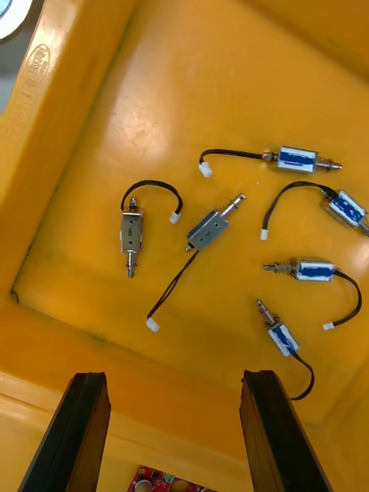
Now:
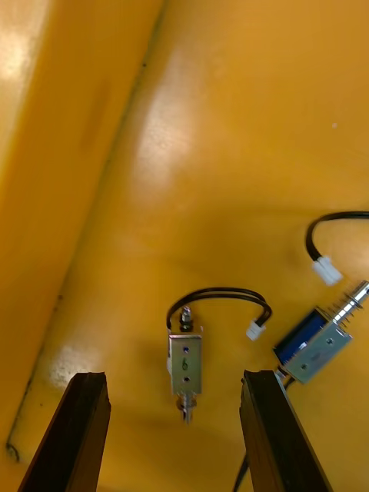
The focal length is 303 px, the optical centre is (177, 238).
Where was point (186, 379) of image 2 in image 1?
[130, 242]
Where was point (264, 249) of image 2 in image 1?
[184, 170]
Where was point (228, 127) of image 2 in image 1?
[166, 92]
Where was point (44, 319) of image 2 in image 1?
[45, 201]
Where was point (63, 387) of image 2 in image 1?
[52, 252]
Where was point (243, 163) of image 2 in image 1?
[174, 115]
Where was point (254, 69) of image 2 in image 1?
[183, 59]
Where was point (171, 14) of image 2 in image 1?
[136, 21]
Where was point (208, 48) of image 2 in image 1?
[157, 43]
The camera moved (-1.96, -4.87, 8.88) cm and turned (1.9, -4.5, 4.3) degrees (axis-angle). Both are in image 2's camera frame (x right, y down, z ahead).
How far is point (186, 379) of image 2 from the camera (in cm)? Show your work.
In image 1: (130, 242)
Lens distortion: small
Corrected for the turn = (130, 242) rotated by (-1.9, 4.5, -4.3) degrees = (155, 255)
Shift in y = 255 − 379 = -124 px
Pixels from centre = 255 − 238 = 17 px
Depth = (focal length × move down − pixels from centre × move ahead) / shift = (303 × (-4.87) − 17 × 8.88) / (-124) = (-1475.61 − 150.96) / (-124) = -1626.57 / (-124) = 13.1 cm
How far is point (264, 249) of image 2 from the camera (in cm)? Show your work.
In image 1: (184, 170)
Lens distortion: small
Corrected for the turn = (184, 170) rotated by (-1.9, 4.5, -4.3) degrees = (203, 179)
Shift in y = 179 − 249 = -70 px
Pixels from centre = 179 − 238 = -59 px
Depth = (focal length × move down − pixels from centre × move ahead) / shift = (303 × (-4.87) − (-59) × 8.88) / (-70) = (-1475.61 − (-523.92)) / (-70) = -951.69 / (-70) = 13.6 cm
